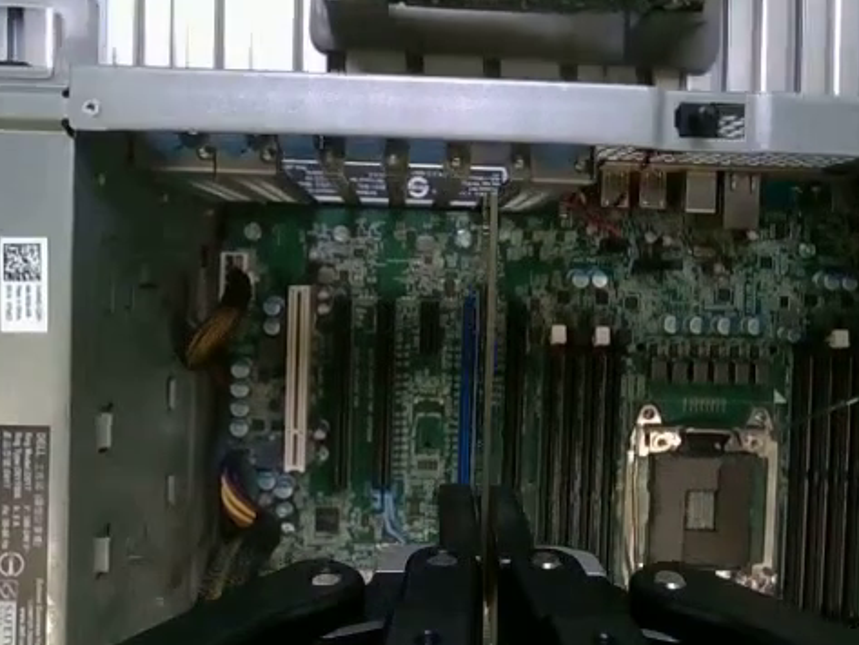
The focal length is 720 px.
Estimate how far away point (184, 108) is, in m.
0.188
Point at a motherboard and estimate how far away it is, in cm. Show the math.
Pixel: (649, 329)
Opposite edges: (227, 386), (792, 386)
Size in pixels = 792 − 227 = 565 px
True size ≈ 27.4 cm
Depth = focal length × true size / size in pixels = 720 × 27.4 / 565 = 34.9 cm
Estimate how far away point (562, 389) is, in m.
0.345
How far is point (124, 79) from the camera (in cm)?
18.7
